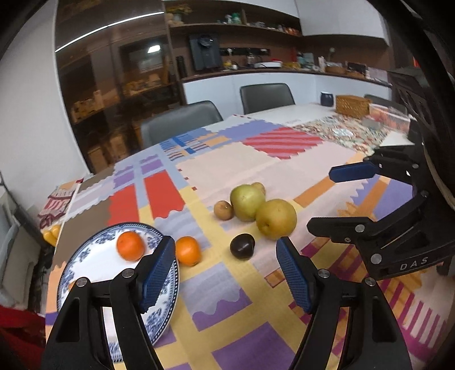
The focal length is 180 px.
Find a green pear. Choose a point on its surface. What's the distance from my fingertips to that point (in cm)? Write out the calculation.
Where the fingertips would meet: at (225, 239), depth ≈ 13.1 cm
Green pear: at (246, 202), depth ≈ 21.0 cm
Forward = object depth - fingertip depth = 21.0 - 13.1 = 7.9 cm
Right of the fingertips ≈ 2.5 cm
Down from the fingertips ≈ -2.4 cm
Total distance = sqrt(forward^2 + right^2 + down^2) = sqrt(7.9^2 + 2.5^2 + (-2.4)^2) = 8.6 cm
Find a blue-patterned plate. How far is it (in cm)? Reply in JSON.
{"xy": [85, 265], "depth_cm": 19.3}
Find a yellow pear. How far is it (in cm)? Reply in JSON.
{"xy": [276, 218], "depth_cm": 17.9}
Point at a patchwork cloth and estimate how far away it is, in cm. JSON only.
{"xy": [227, 307], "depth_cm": 14.6}
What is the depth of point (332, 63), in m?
1.326
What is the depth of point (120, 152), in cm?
113.3
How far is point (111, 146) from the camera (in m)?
1.076
